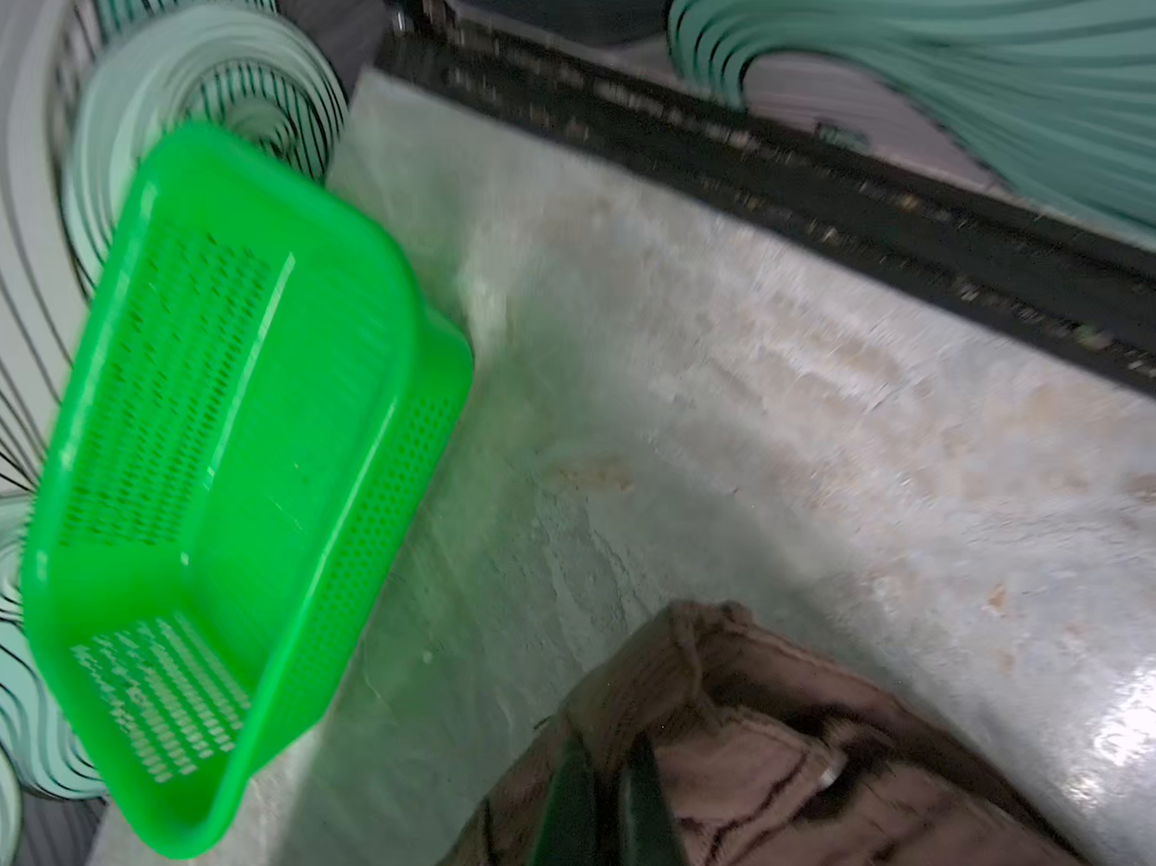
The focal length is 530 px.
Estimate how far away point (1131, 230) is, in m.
0.250
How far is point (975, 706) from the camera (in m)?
0.237
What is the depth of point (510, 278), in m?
0.337
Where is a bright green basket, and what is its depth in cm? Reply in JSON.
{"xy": [271, 377], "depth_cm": 41.3}
